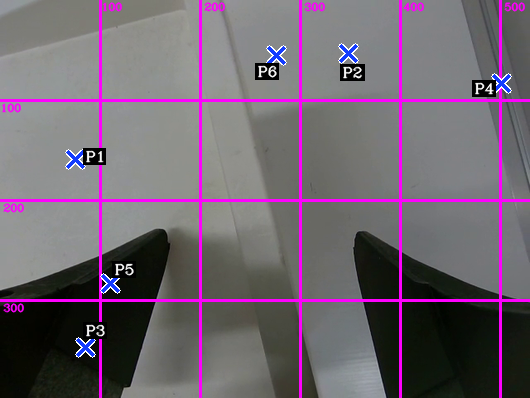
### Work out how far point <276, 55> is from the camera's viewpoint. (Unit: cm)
It's roughly 41.4 centimetres from the lens.

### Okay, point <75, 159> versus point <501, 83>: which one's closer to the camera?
Going with point <75, 159>.

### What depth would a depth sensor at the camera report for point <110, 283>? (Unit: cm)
Point <110, 283> sits about 10.1 centimetres away.

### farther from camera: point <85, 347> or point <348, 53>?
Point <348, 53> sits farther back.

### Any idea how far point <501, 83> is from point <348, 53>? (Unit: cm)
Estimated: 19.9 centimetres.

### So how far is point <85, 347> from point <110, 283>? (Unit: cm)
Looks like 1.9 centimetres.

